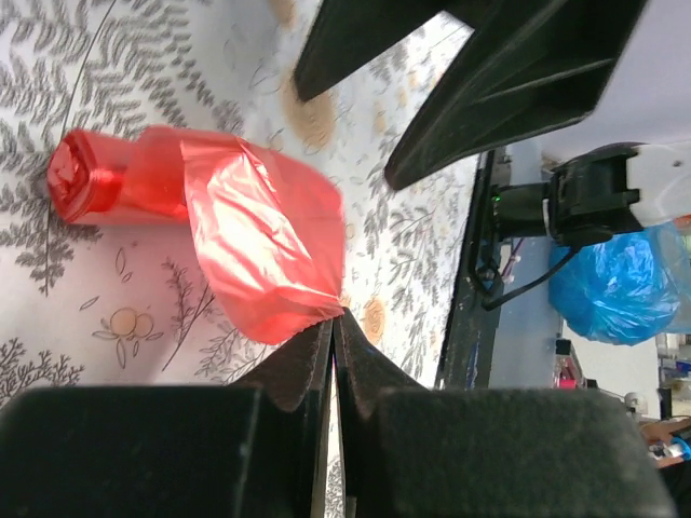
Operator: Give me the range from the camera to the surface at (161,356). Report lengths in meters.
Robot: 0.164 metres
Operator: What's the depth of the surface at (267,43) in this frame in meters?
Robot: 0.216 metres
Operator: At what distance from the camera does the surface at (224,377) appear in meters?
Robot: 0.188 metres
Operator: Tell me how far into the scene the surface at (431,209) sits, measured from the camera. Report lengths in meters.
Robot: 0.370 metres
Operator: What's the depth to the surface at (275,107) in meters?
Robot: 0.220 metres
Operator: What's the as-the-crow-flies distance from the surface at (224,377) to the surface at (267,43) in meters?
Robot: 0.166 metres
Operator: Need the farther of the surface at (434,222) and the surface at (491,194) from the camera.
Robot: the surface at (491,194)
